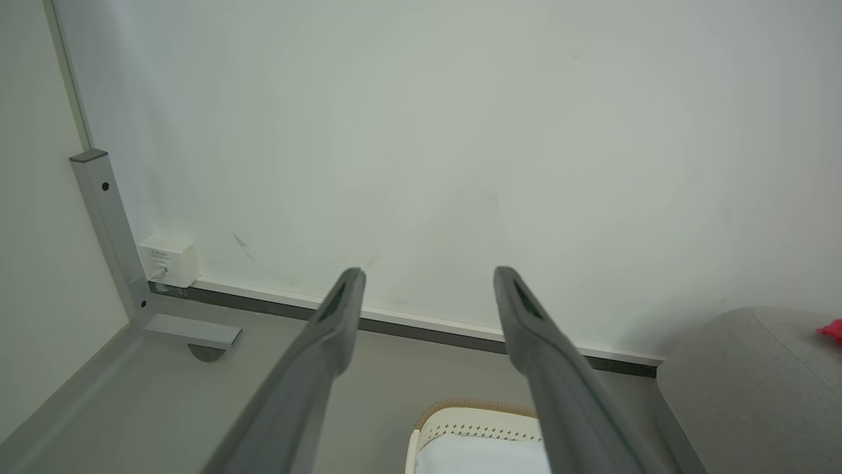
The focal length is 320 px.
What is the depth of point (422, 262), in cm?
64.6
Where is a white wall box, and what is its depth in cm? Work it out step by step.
Location: (170, 260)
Edges: (166, 284), (171, 234)
Apparent size = sqrt((171 - 166)^2 + (284 - 234)^2) = 50 px
True size ≈ 10.3 cm
Distance = focal length * true size / apparent size = 320 * 10.3 / 50 = 65.9 cm
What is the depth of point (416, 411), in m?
0.60
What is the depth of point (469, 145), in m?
0.52
